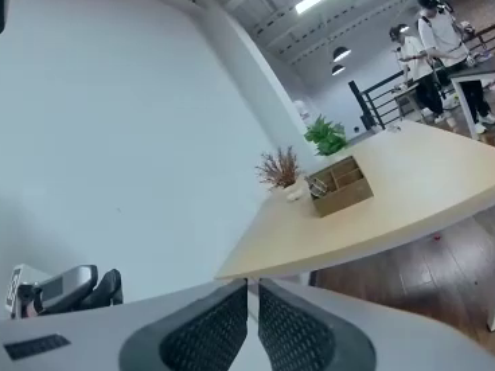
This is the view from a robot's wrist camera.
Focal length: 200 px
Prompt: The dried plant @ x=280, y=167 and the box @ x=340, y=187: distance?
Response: 35.2 cm

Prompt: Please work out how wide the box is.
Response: 20.5 cm

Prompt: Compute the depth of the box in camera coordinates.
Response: 70.8 cm

